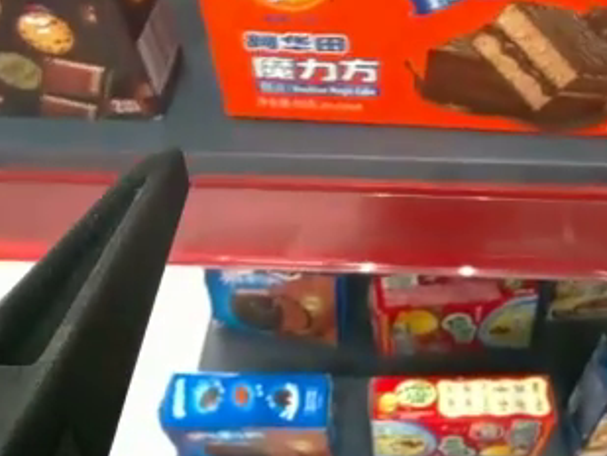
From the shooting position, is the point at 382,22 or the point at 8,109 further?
the point at 8,109

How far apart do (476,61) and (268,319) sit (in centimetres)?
45.9

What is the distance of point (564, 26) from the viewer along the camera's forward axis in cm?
20.6

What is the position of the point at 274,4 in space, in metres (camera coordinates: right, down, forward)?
(-0.009, -0.076, 0.219)

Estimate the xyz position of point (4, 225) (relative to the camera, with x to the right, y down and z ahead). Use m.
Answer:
(-0.124, -0.002, 0.285)

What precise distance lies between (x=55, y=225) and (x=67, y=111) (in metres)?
0.048

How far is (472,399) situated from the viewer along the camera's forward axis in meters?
0.515

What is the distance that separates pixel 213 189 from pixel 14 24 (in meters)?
0.091

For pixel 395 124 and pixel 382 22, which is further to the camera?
pixel 395 124

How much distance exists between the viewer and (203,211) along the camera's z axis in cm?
26.2

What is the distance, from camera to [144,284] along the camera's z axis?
0.364ft

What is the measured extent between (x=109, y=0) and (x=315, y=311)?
43.4 centimetres

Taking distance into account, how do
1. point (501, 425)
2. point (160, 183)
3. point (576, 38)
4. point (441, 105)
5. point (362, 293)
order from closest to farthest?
1. point (160, 183)
2. point (576, 38)
3. point (441, 105)
4. point (501, 425)
5. point (362, 293)

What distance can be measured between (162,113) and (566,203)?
168 mm

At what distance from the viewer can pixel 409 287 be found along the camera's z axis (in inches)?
22.36

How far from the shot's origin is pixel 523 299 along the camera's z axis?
0.564 m

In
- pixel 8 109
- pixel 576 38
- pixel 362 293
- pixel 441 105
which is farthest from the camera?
pixel 362 293

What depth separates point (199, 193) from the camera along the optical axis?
0.850ft

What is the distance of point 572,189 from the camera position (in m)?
0.234

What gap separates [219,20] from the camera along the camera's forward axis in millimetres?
229

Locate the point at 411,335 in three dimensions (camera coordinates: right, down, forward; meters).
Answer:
(0.105, 0.102, 0.610)

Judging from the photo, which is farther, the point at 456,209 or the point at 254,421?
the point at 254,421

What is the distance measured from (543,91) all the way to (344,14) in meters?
0.080
